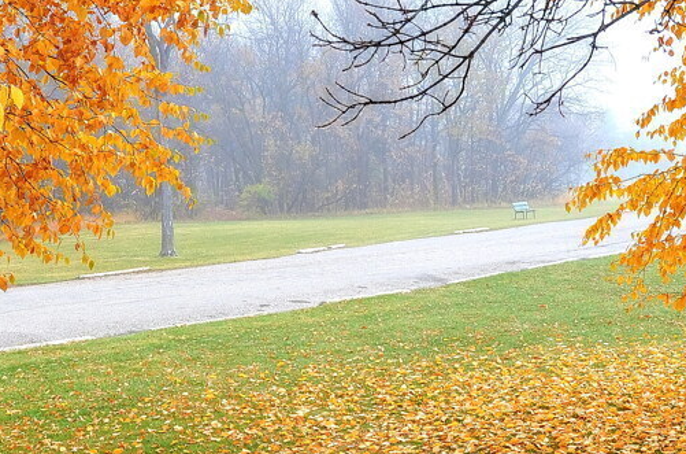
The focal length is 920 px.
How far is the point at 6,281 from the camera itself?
712cm

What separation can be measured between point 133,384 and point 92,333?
12.6ft

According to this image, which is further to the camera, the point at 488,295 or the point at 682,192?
the point at 488,295

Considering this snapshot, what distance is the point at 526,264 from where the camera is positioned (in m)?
21.8

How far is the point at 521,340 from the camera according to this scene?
1276cm

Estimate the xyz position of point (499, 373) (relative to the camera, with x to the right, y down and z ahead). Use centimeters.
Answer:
(179, 170, 1079)

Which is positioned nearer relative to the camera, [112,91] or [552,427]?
[112,91]

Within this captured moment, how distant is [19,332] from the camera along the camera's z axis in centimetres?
1389

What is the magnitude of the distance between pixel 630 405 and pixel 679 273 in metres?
10.5

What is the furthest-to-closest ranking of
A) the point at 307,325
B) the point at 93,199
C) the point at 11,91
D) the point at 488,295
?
the point at 488,295 → the point at 307,325 → the point at 93,199 → the point at 11,91

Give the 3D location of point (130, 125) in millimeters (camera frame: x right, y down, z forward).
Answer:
(-1631, -775, 6908)

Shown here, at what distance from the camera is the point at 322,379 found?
10540 millimetres

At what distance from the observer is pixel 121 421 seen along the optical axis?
8809 millimetres

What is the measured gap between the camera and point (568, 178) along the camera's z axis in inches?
2621

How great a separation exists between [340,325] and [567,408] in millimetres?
5296

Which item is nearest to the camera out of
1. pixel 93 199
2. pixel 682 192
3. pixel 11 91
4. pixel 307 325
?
pixel 11 91

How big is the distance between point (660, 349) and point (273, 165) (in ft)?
139

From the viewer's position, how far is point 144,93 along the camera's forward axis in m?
6.63

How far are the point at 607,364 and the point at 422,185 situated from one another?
45342mm

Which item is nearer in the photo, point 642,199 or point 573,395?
point 642,199

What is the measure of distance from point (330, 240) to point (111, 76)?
25289mm

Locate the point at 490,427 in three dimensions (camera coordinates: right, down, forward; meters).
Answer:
(1.33, 1.82, 8.49)

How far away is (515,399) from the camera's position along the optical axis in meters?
9.51
